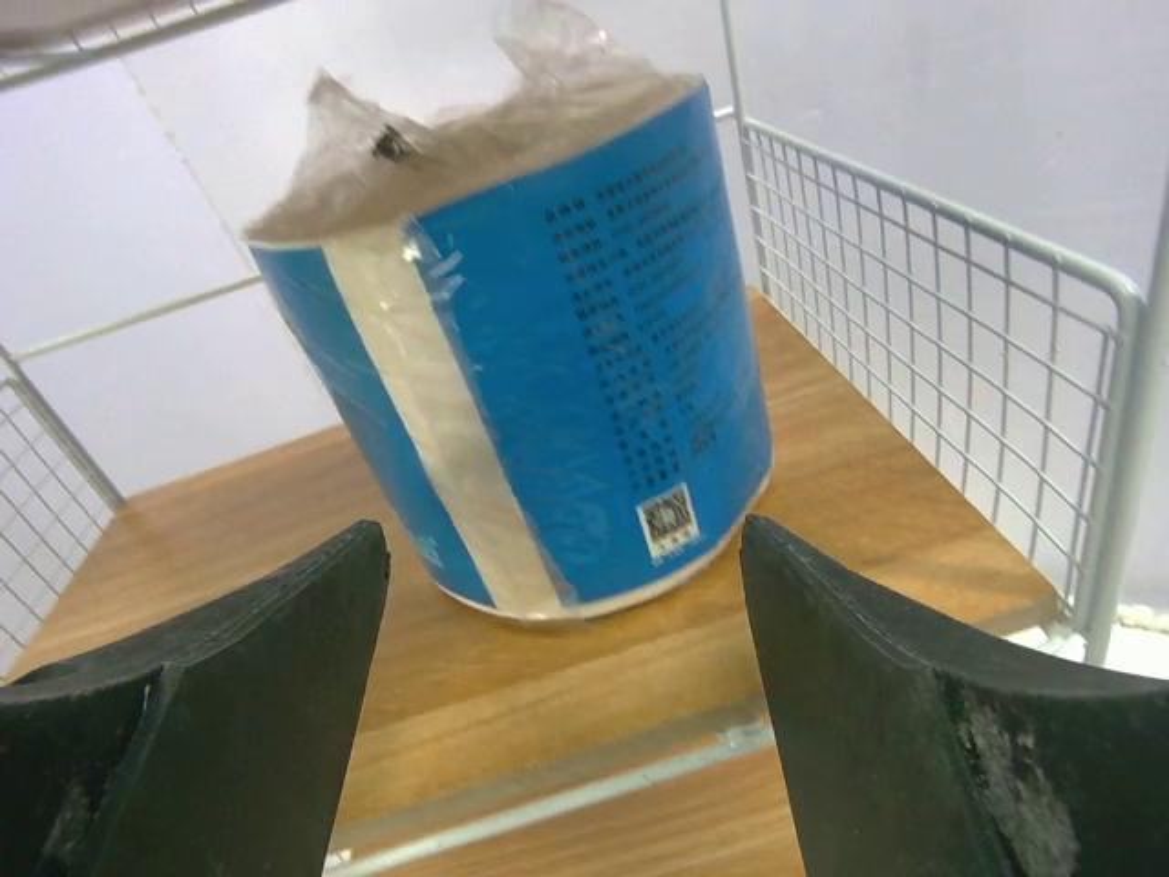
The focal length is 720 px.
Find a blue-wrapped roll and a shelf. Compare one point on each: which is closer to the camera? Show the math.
Blue-wrapped roll: at (548, 348), depth ~ 13.6 cm
Shelf: at (923, 348), depth ~ 38.2 cm
Depths: 13.6 < 38.2
Closer to the camera: blue-wrapped roll
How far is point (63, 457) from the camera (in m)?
0.29
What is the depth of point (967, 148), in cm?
32.2
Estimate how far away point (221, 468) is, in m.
0.31
